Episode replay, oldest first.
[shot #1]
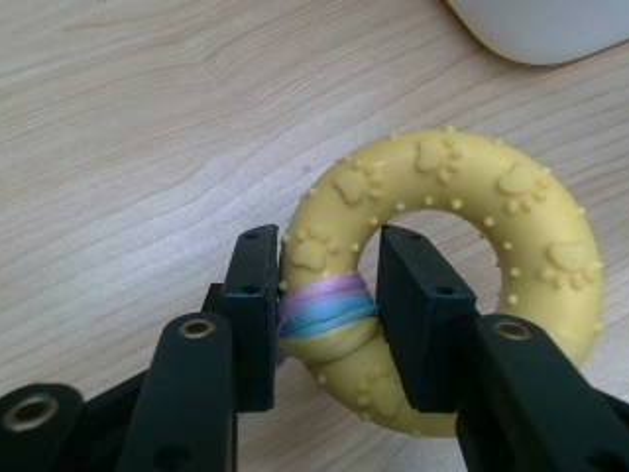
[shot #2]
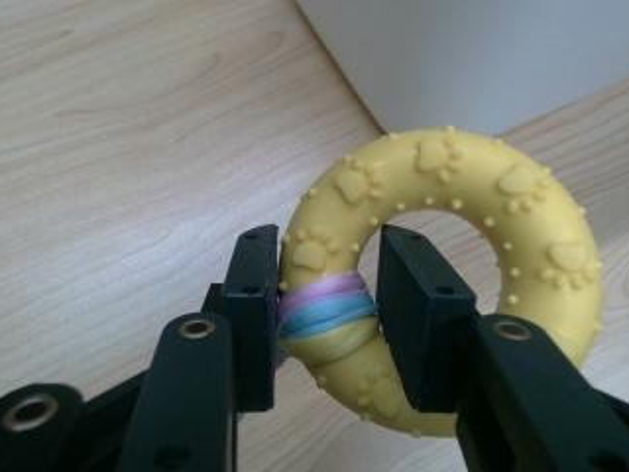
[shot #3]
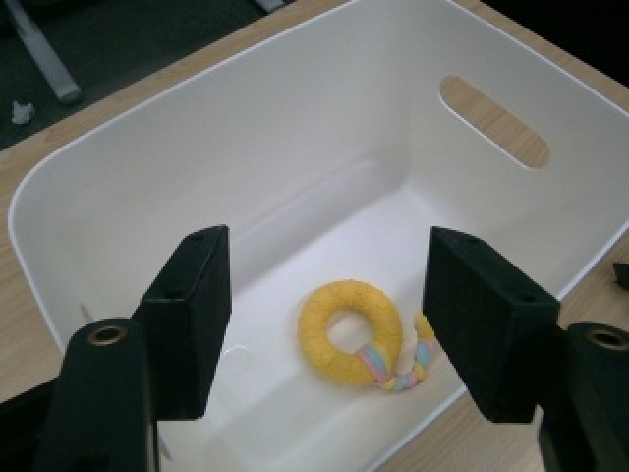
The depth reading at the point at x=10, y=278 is 305 mm.
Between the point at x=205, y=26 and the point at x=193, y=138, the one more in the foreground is the point at x=193, y=138.
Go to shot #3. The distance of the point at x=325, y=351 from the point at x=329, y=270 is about 64 mm.
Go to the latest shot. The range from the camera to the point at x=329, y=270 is 324 mm.
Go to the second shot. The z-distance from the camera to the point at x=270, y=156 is 229 mm.
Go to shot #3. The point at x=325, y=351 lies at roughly 285 mm from the camera.
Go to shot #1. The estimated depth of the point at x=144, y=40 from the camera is 186 mm.
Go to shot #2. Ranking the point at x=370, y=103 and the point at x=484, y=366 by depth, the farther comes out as the point at x=370, y=103.
